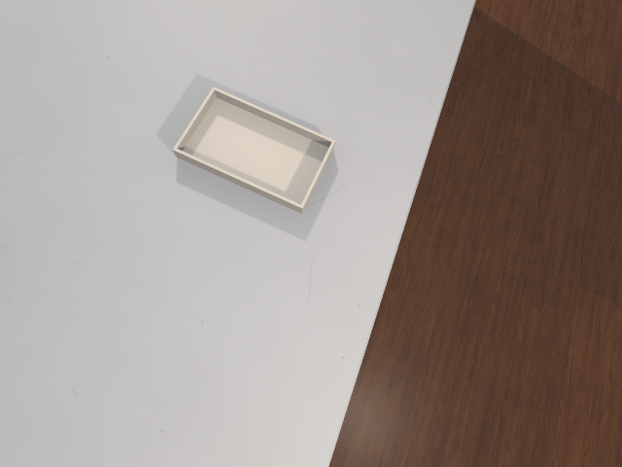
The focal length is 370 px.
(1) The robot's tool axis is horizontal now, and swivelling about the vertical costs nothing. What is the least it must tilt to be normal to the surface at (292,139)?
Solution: roughly 90 deg
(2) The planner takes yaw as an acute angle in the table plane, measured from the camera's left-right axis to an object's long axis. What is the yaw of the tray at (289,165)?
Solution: roughly 24 deg
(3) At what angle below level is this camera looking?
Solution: roughly 73 deg
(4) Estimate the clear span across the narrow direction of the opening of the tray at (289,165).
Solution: roughly 0.068 m
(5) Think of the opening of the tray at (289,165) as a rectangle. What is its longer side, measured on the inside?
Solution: roughly 0.120 m
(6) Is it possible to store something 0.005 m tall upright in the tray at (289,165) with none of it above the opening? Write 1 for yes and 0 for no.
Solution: 1
